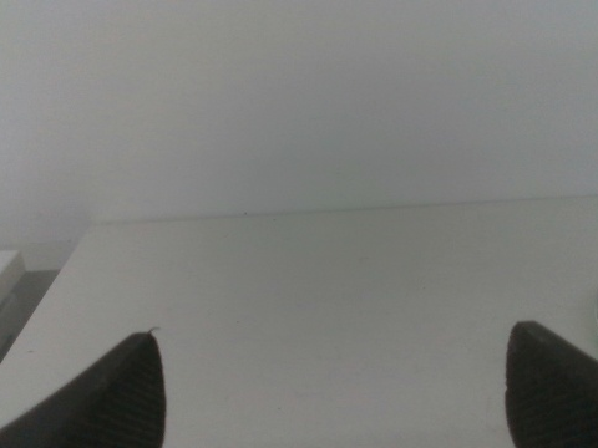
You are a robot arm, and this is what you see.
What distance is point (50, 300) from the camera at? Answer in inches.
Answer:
20.3
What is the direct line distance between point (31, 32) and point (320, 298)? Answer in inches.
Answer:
15.0
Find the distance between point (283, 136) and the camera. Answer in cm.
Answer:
61.9
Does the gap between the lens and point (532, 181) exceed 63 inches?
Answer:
no
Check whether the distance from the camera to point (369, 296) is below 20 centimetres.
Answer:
no
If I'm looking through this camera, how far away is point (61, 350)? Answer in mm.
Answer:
451
